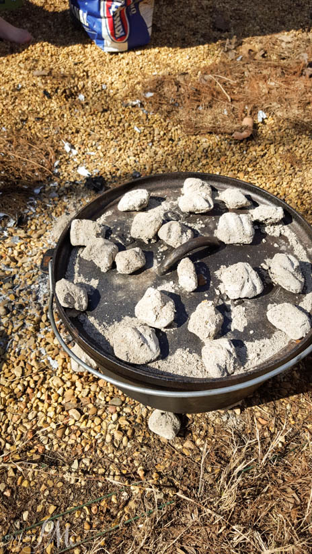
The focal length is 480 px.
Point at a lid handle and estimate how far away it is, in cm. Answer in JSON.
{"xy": [187, 250], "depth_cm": 52.0}
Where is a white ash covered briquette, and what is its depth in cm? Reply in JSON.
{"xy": [136, 343], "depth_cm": 48.8}
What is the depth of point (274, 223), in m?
0.60
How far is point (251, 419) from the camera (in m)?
0.72
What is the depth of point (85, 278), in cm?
56.3
